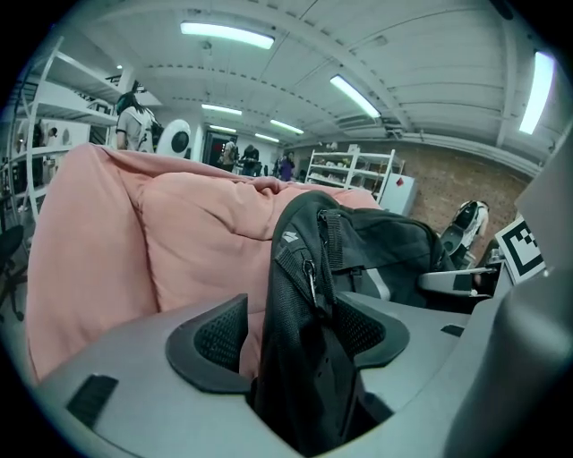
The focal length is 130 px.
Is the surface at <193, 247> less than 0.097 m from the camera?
No.

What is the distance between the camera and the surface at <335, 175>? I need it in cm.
Its depth is about 395.6 cm.

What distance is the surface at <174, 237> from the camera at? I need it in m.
Somewhere near 0.131 m.

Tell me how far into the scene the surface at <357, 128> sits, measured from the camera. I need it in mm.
The camera is 2891 mm from the surface at <357, 128>.

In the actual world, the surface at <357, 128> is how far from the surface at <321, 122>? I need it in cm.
About 128.4 cm.

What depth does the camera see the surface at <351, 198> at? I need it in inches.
The camera is 13.1 in from the surface at <351, 198>.

